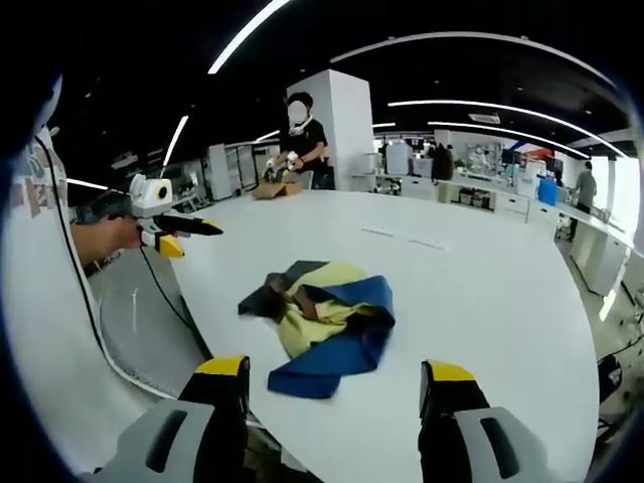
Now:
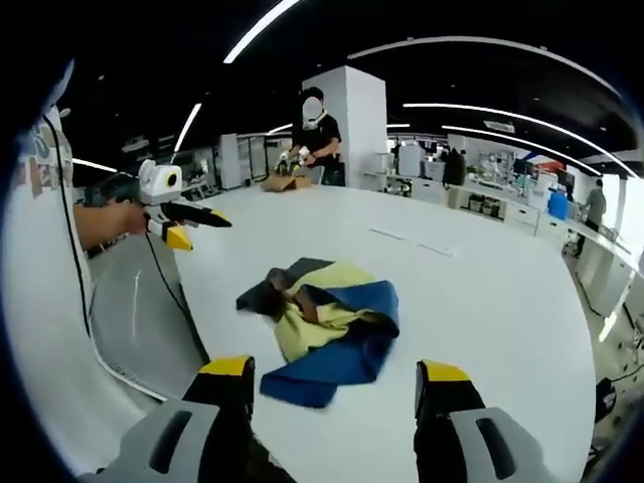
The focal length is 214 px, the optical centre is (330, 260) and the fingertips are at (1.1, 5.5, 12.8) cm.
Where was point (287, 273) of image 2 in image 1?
[285, 275]
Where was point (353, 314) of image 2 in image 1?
[350, 309]
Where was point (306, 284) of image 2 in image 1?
[304, 284]
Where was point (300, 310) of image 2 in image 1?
[300, 309]
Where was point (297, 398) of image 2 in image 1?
[303, 392]
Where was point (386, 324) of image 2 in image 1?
[383, 316]
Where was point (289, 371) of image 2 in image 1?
[293, 367]
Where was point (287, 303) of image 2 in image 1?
[287, 304]
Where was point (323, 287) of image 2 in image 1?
[320, 286]
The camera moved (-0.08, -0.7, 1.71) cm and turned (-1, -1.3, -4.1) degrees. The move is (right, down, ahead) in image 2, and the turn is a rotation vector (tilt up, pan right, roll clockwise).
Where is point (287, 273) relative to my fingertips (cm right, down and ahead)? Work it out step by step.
Same point in image 1: (285, 275)
Lens distortion: small
Without the rotation = (285, 275) rotated by (1, 1.3, 4.1) degrees = (289, 268)
Parallax in y = 268 - 273 = -5 px, too small to triangulate
Depth ≈ 36.8 cm
Right of the camera = (x - centre x) · depth / focal length = (287 - 330) · 36.8 / 214 = -7.4 cm
Down from the camera = (y - centre y) · depth / focal length = (273 - 260) · 36.8 / 214 = 2.2 cm
From the fingertips = (right, down, depth) - fingertips = (-7.4, 2.2, 36.8) - (1.1, 5.5, 12.8) = (-8.5, -3.3, 24.0) cm
Between the fingers? no
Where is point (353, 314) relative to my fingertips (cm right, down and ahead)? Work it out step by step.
Same point in image 1: (350, 309)
Lens distortion: small
Without the rotation = (350, 309) rotated by (1, 1.3, 4.1) degrees = (351, 307)
Parallax in y = 307 - 314 = -7 px, too small to triangulate
Depth ≈ 27.9 cm
Right of the camera ≈ 3.1 cm
Down from the camera ≈ 7.3 cm
From the fingertips = (right, down, depth) - fingertips = (3.1, 7.3, 27.9) - (1.1, 5.5, 12.8) = (2.0, 1.8, 15.1) cm
Between the fingers? no
